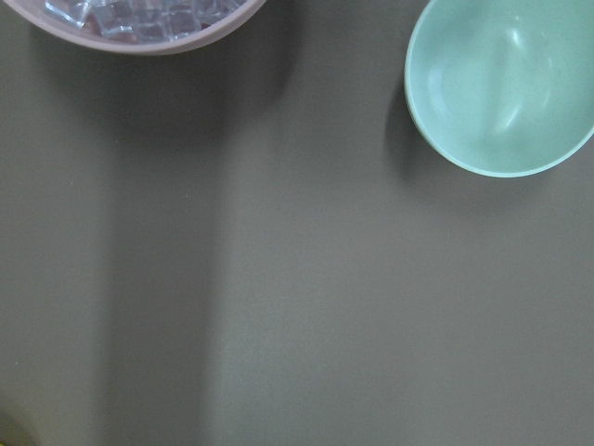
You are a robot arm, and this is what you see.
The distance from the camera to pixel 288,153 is 0.336 meters.
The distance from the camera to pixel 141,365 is 0.358 meters.
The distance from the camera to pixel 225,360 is 0.358 meters.
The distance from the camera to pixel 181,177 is 0.337 meters.
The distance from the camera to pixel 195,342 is 0.355 meters.
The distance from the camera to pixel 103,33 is 0.274 meters.
